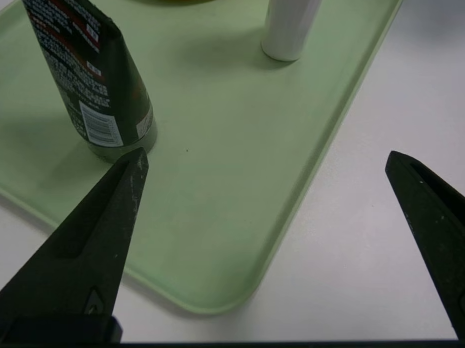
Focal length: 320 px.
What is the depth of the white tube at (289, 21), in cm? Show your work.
Real size ≈ 3.4 cm
Edges: (266, 17), (311, 26)
Size in pixels = √((311 - 266)² + (26 - 17)²) = 46 px
Distance from the camera = focal length × real size / size in pixels = 320 × 3.4 / 46 = 23.7 cm
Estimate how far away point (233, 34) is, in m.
0.278
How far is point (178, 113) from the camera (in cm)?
24.2
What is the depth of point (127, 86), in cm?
14.6
